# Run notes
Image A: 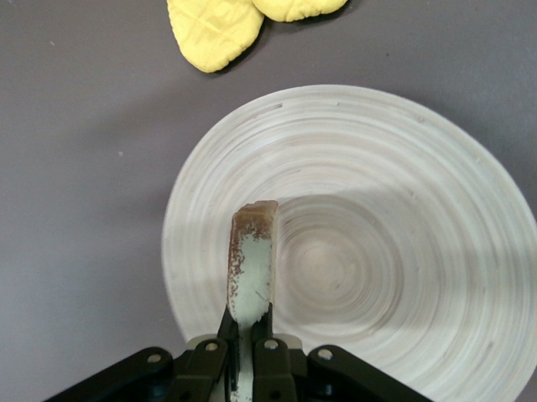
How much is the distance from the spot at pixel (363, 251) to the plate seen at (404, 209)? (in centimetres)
4.9 cm
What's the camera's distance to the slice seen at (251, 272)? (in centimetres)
13.0 cm
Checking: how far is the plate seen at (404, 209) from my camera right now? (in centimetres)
24.5 cm
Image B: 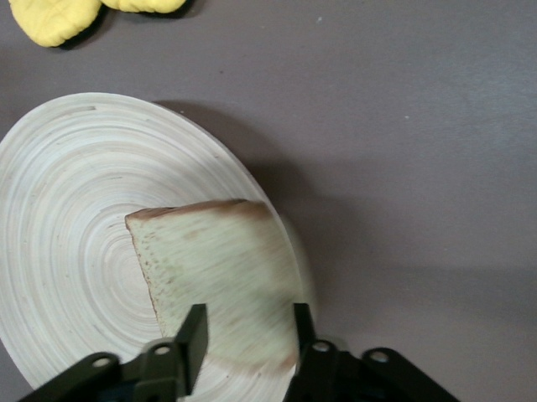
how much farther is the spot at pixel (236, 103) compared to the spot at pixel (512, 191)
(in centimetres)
4.6 cm
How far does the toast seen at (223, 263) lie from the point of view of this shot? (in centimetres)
17.8 cm
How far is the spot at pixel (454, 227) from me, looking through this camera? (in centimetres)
20.2 cm
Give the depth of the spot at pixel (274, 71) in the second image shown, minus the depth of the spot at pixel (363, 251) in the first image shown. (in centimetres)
-4.7 cm
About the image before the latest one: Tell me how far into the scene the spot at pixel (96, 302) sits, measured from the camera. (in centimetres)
43.3 cm
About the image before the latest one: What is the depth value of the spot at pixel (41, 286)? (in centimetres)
48.5 cm
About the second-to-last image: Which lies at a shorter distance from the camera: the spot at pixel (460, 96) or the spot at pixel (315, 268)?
the spot at pixel (460, 96)
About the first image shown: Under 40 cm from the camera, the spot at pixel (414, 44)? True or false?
true
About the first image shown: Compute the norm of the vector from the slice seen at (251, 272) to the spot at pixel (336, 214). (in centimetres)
15.7 cm
